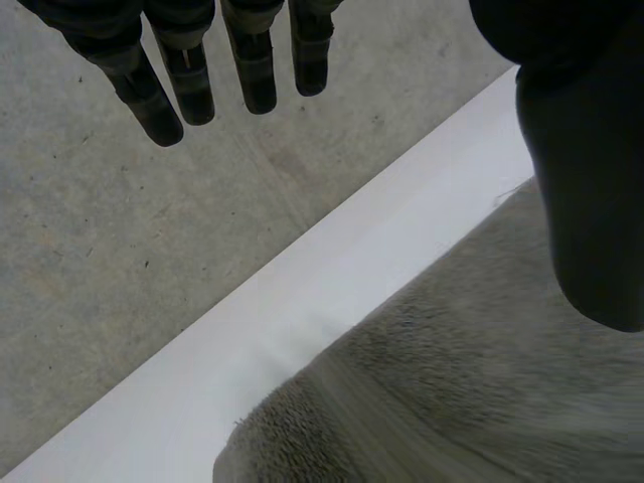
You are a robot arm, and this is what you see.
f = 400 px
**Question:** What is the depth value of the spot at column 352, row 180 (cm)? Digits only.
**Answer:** 64.1

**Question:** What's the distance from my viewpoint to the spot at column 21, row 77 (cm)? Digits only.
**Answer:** 43.3

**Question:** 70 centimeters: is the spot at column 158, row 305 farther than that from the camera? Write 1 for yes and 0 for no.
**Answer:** 0

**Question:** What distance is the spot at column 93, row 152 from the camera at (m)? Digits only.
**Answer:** 0.469

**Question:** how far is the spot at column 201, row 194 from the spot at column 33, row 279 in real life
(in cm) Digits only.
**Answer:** 21.6

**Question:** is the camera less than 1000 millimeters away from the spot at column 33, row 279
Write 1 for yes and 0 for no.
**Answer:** 1

